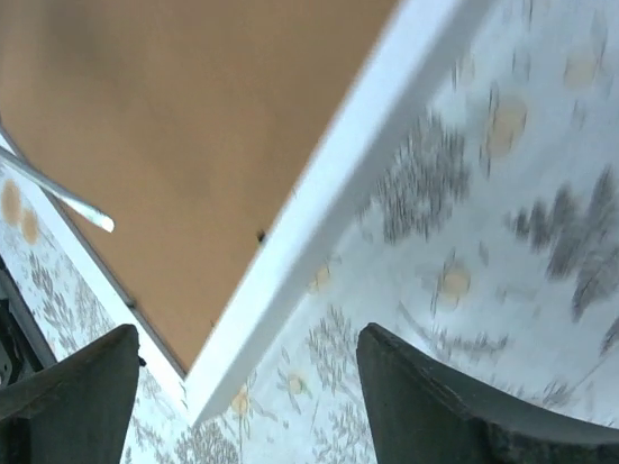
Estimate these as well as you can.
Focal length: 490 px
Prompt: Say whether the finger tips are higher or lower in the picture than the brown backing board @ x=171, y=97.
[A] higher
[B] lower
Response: B

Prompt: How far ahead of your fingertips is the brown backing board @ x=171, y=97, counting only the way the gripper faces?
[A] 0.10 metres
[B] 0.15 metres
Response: B

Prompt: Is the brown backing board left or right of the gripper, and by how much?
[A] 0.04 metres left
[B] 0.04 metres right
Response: A

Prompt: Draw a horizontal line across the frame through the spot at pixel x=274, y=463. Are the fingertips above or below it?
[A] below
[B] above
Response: B

